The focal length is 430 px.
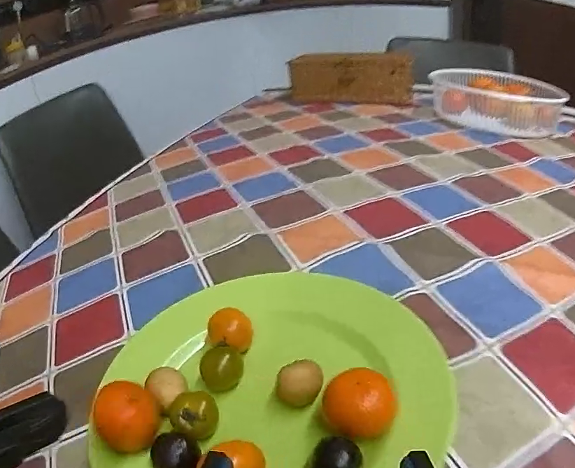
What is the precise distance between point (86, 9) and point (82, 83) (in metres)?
0.549

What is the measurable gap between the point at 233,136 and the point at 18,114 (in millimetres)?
636

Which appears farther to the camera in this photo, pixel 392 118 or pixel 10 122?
pixel 10 122

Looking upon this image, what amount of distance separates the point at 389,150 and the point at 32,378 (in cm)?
51.6

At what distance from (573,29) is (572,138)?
161.4cm

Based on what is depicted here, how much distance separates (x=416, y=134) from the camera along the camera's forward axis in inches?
25.74

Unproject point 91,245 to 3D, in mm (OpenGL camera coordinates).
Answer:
(-229, -3, -473)

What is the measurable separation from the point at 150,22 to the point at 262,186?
56.54 inches

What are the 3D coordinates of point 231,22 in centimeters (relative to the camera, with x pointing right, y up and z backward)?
(-25.1, 95.4, -175.3)

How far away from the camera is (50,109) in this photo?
97.0 cm

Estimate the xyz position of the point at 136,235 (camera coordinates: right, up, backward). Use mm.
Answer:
(-170, 4, -471)

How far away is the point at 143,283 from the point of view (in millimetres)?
384

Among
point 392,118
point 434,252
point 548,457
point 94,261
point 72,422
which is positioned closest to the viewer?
point 548,457

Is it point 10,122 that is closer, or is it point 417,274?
point 417,274

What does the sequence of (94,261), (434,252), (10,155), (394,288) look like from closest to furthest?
(394,288), (434,252), (94,261), (10,155)

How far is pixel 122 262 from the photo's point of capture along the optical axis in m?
0.424

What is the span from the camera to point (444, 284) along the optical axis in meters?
0.325

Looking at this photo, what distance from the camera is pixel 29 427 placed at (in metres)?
0.109

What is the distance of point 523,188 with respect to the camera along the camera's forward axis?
1.548ft

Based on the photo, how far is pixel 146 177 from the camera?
25.08 inches

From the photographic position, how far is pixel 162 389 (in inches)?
9.12

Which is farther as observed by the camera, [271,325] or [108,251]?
[108,251]

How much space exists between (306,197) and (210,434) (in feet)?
1.031
